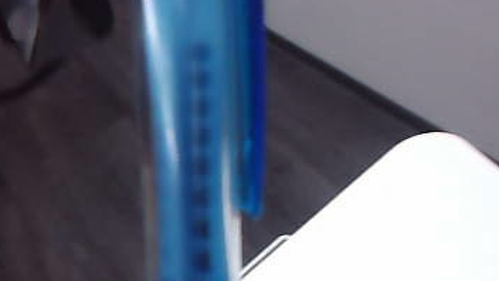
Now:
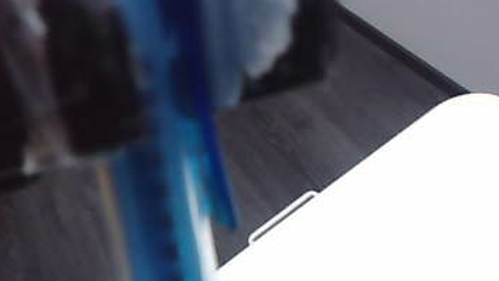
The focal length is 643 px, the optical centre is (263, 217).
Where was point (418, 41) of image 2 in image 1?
[387, 82]
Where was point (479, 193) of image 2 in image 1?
[437, 225]
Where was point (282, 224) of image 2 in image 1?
[256, 268]
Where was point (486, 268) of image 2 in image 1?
out of view
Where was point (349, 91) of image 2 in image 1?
[325, 133]
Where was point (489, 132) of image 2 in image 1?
[443, 167]
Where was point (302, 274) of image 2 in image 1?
out of view
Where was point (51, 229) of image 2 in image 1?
out of view
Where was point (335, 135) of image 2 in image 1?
[315, 176]
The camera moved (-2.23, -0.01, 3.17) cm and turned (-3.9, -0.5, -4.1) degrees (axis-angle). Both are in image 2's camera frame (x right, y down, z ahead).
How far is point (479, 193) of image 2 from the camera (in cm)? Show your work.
In image 1: (437, 225)
Lens distortion: small
Without the rotation = (437, 225) rotated by (3.9, 0.5, 4.1) degrees = (444, 194)
Shift in x = 444 - 479 = -35 px
Pixels from centre = 444 - 263 = 181 px
Depth = (focal length * move right - pixels from centre * move ahead) / shift = (643 * (-2.23) - 181 * 3.17) / (-35) = (-1433.89 - 573.77) / (-35) = -2007.66 / (-35) = 57.4 cm
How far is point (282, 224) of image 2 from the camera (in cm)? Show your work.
In image 1: (256, 268)
Lens distortion: small
Without the rotation = (256, 268) rotated by (3.9, 0.5, 4.1) degrees = (260, 224)
Shift in x = 260 - 282 = -22 px
Pixels from centre = 260 - 263 = -3 px
Depth = (focal length * move right - pixels from centre * move ahead) / shift = (643 * (-2.23) - (-3) * 3.17) / (-22) = (-1433.89 - (-9.51)) / (-22) = -1424.38 / (-22) = 64.7 cm
